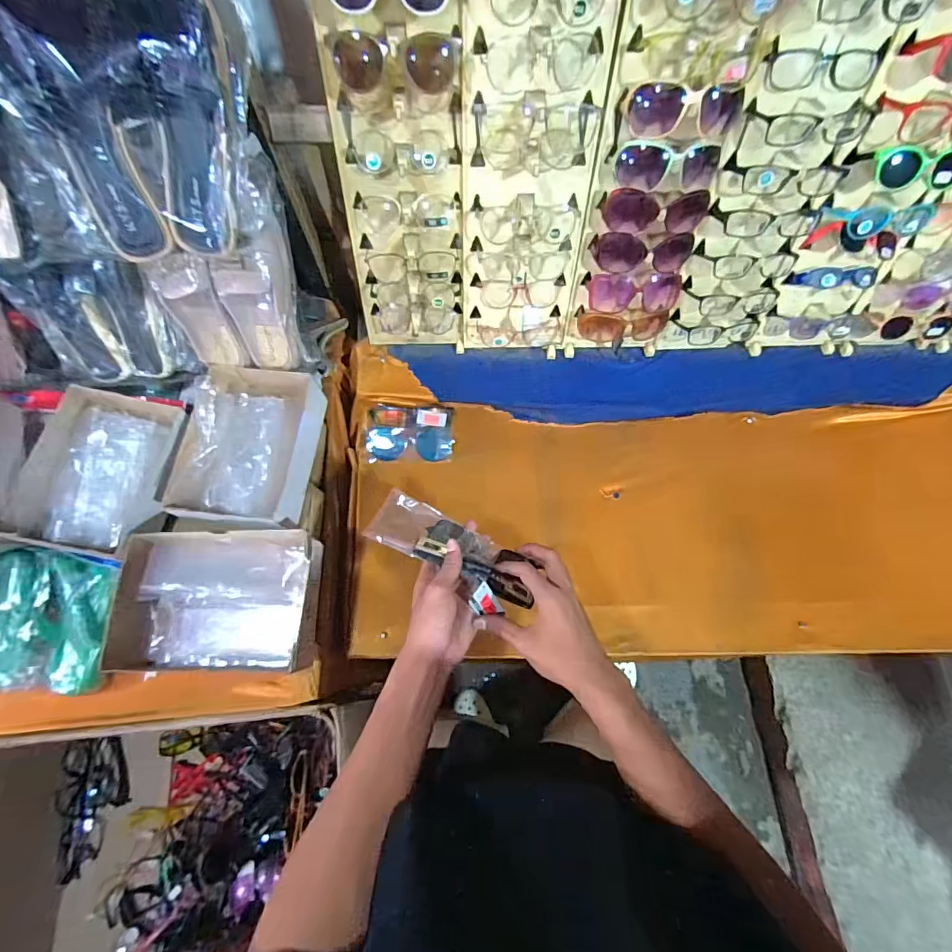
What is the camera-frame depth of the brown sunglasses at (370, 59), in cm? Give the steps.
Opposite edges: (332, 61), (457, 65)
Real size across the view ≈ 13.8 cm
Size in pixels = sqrt((457 - 332)^2 + (65 - 61)^2) = 125 px
Focal length ≈ 480 px
Depth = focal length * real size / size in pixels = 480 * 13.8 / 125 = 53.0 cm
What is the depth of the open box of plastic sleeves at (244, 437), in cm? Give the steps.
Opposite edges: (269, 370), (239, 522)
Real size across the view ≈ 22.0 cm
Size in pixels = sqrt((269 - 239)^2 + (522 - 370)^2) = 155 px
Depth = focal length * real size / size in pixels = 480 * 22.0 / 155 = 68.1 cm
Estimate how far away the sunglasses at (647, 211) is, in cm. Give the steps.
Opposite edges: (600, 209), (707, 212)
Real size across the view ≈ 14.5 cm
Size in pixels = sqrt((707 - 600)^2 + (212 - 209)^2) = 107 px
Depth = focal length * real size / size in pixels = 480 * 14.5 / 107 = 65.0 cm
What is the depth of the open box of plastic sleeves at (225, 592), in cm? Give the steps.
Opposite edges: (113, 602), (316, 600)
Real size across the view ≈ 25.8 cm
Size in pixels = sqrt((316 - 113)^2 + (602 - 600)^2) = 203 px
Depth = focal length * real size / size in pixels = 480 * 25.8 / 203 = 61.0 cm
